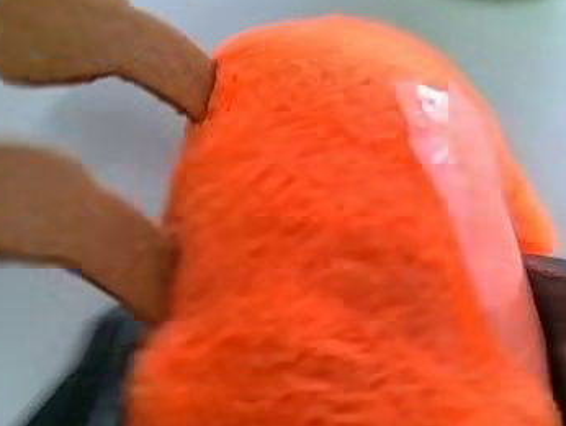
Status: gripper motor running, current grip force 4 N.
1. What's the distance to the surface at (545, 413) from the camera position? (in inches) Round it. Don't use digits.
three inches
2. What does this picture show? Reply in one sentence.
A close-up of a fuzzy, bright orange object with a shiny pink strip on it, with two brown finger-like pieces reaching in from the left against a pale background.
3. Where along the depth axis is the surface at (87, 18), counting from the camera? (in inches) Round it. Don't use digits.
three inches
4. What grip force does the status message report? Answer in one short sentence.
The reported grip force is 4 N.
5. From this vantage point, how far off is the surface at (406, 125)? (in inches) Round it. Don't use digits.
three inches
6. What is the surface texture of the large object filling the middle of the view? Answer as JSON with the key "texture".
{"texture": "fuzzy"}
